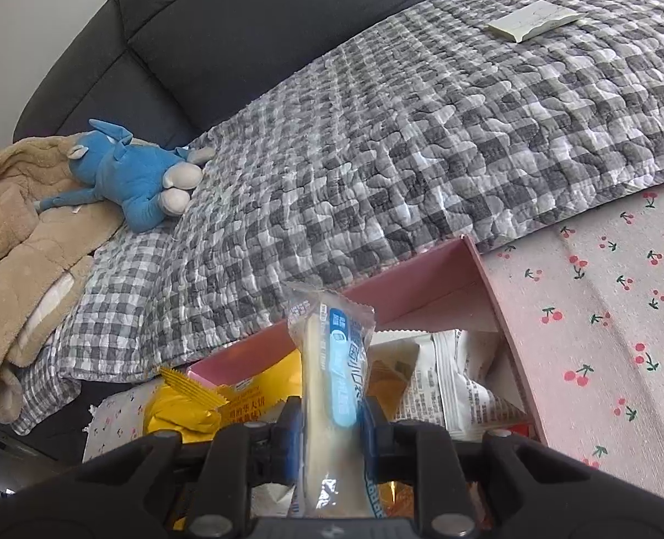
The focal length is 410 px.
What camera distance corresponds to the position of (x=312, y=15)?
2.009 ft

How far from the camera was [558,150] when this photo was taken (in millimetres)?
244

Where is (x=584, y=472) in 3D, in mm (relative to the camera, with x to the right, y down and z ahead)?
(49, 37, 60)

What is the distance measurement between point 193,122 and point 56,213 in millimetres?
344

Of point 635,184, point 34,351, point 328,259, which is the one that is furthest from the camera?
point 34,351

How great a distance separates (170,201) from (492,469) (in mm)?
585

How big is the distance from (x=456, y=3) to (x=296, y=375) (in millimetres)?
555

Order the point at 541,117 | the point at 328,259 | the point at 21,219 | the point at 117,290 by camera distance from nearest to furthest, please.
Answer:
the point at 541,117 < the point at 328,259 < the point at 117,290 < the point at 21,219

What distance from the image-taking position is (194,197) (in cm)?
56.4

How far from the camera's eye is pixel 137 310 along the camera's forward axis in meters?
0.501

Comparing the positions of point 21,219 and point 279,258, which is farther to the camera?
point 21,219

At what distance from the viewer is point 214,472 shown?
0.230ft

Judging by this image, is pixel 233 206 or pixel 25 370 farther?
pixel 25 370

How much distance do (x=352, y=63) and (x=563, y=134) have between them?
1.251ft

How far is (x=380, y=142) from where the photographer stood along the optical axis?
1.082 ft

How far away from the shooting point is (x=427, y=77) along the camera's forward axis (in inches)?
14.01

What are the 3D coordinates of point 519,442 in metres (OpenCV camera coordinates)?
(0.043, 0.038, 0.080)

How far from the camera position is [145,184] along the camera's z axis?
623 mm

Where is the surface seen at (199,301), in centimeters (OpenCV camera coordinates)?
(-13.1, 3.0, 39.0)

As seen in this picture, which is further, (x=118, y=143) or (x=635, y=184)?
(x=118, y=143)

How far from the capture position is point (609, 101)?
22.9 cm

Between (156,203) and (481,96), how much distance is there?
1.639 feet

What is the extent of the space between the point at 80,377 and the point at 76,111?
671 millimetres
